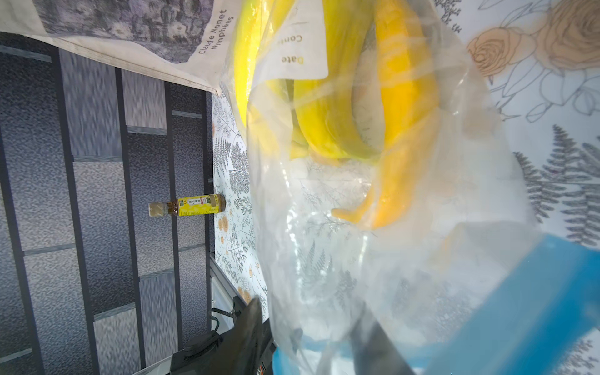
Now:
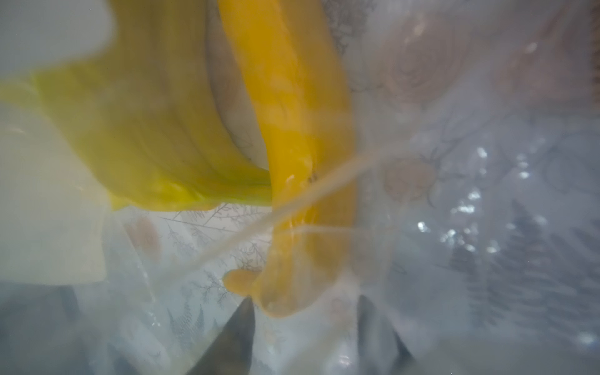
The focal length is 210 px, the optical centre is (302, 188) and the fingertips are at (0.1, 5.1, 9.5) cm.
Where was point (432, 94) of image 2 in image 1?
[496, 70]
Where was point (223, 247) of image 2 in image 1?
[340, 192]
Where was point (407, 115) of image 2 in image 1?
[478, 85]
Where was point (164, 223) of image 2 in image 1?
[299, 182]
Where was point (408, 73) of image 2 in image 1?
[480, 61]
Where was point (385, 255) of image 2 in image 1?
[454, 181]
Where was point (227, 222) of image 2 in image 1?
[346, 174]
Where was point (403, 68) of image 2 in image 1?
[477, 59]
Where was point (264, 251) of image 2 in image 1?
[367, 191]
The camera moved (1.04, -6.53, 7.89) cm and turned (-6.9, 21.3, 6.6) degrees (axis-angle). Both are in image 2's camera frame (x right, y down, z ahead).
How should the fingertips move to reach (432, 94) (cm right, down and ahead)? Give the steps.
Match in image 1: (496, 70)
Lens distortion: small
Without the rotation = (496, 70) rotated by (6.9, -21.3, -6.6) degrees = (380, 50)
Disparity in x = 380 - 432 = -52 px
Pixels from centre = 380 - 302 = 78 px
Depth = (focal length * move right - pixels from centre * move ahead) / disparity = (210 * 1.04 - 78 * 7.89) / (-52) = (218.4 - 615.42) / (-52) = -397.02 / (-52) = 7.6 cm
Right of the camera ~ 4.7 cm
Down from the camera ~ -3.2 cm
From the fingertips = (right, down, depth) - fingertips = (4.7, -3.2, 7.6) - (0.1, 5.1, 9.5) = (4.6, -8.3, -1.9) cm
Is that point where the fingertips would close? no
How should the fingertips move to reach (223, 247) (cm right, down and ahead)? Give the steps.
Match in image 1: (340, 192)
Lens distortion: small
Without the rotation = (340, 192) rotated by (6.9, -21.3, -6.6) degrees = (260, 167)
Disparity in y = 167 - 247 = -80 px
Pixels from centre = 167 - 188 = -21 px
Depth = (focal length * move down - pixels from centre * move ahead) / disparity = (210 * (-6.53) - (-21) * 7.89) / (-80) = (-1371.3 - (-165.69)) / (-80) = -1205.61 / (-80) = 15.1 cm
Right of the camera ~ -5.6 cm
Down from the camera ~ 3.9 cm
From the fingertips = (right, down, depth) - fingertips = (-5.6, 3.9, 15.1) - (0.1, 5.1, 9.5) = (-5.7, -1.2, 5.6) cm
Is that point where the fingertips would close? no
